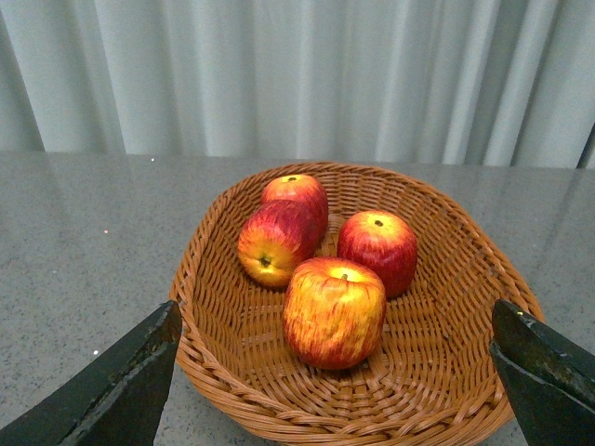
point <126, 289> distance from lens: 343 millimeters
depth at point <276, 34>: 585 millimeters
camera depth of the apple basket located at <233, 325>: 279 millimeters
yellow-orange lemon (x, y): Not in frame
